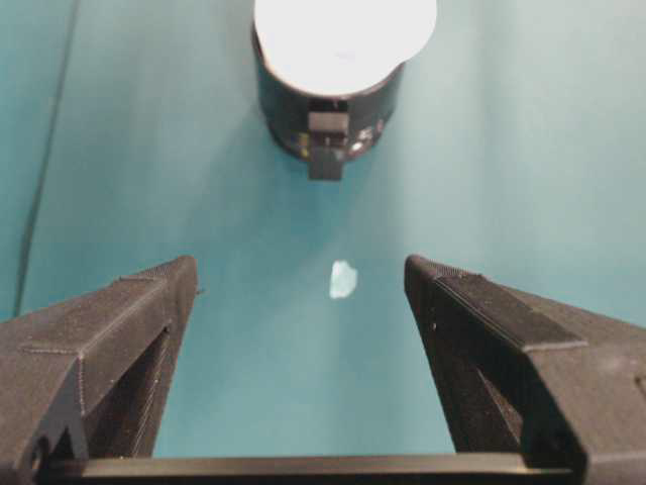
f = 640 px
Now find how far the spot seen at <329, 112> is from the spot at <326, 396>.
Approximately 12.5 cm

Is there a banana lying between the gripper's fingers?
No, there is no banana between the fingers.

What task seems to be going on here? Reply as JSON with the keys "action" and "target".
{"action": "approach, probably to grasp", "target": "black round object with a white top"}

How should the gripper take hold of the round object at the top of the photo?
Close the fingers gently around its sides and keep it upright while lifting.

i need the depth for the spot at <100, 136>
Approximately 34.1 cm

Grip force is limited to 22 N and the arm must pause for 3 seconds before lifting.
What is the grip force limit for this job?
22 N

